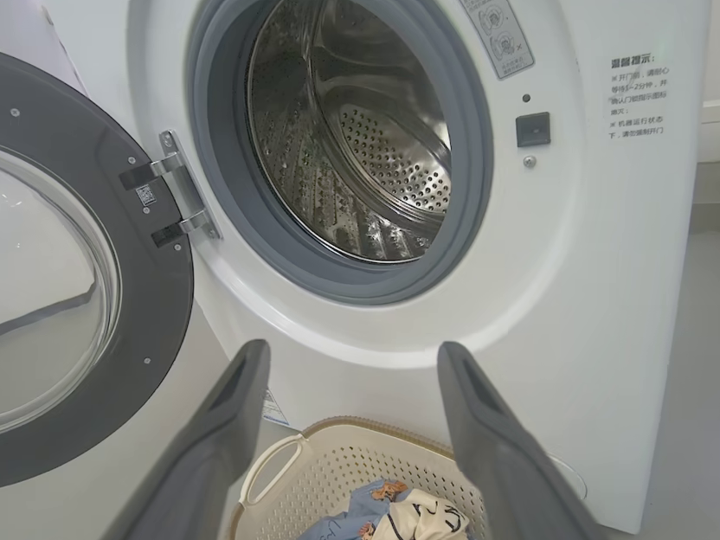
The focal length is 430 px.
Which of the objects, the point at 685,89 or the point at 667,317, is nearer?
the point at 685,89

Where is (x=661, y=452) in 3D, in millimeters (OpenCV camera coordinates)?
(406, 244, 558)

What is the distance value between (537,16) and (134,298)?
0.481 m

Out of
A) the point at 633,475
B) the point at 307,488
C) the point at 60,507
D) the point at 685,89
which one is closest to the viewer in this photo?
the point at 685,89

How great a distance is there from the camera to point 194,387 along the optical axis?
0.965 meters

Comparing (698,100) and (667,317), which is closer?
(698,100)

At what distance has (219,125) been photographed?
499 millimetres

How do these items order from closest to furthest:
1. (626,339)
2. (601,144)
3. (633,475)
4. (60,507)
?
(601,144)
(626,339)
(633,475)
(60,507)

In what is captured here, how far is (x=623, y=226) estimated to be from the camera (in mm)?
307

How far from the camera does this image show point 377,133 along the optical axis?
785 millimetres

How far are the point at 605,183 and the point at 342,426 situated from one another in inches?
16.67

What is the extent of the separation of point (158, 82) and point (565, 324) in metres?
0.488

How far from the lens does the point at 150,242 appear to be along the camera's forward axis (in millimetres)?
512

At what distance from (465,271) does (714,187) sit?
95.0cm

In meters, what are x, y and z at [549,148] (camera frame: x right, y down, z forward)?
(0.136, -0.087, 0.324)

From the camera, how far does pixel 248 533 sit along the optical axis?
0.473 metres

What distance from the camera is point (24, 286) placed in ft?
1.440

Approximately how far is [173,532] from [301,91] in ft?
2.554

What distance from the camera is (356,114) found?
2.583ft

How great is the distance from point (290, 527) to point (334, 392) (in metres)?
0.188

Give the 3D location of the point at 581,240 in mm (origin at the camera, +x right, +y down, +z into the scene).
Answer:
(163, -21, 326)

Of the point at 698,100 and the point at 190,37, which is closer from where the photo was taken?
the point at 698,100

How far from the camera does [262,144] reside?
60.0cm
